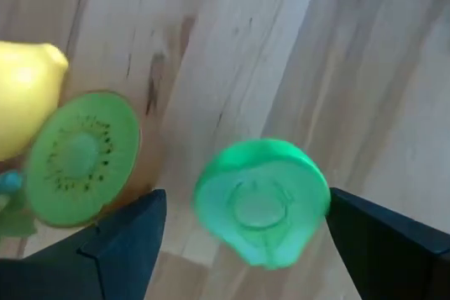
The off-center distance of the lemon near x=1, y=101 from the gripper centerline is 8.3 centimeters left.
